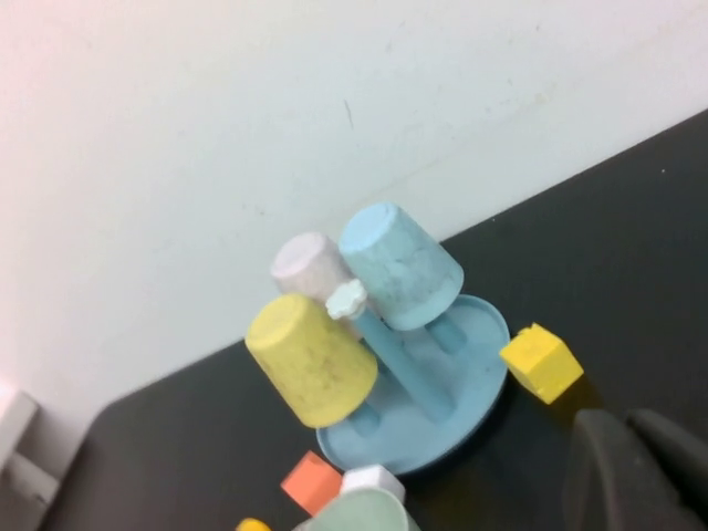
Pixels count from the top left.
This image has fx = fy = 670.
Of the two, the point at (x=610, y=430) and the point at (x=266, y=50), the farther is the point at (x=266, y=50).
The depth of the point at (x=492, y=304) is 19.2in.
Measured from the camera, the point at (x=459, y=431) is 16.3in away.
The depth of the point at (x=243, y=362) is 24.7in.
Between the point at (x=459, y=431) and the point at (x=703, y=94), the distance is 12.2in.
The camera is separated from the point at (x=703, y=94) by 19.5in.
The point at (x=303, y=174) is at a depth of 21.5in.
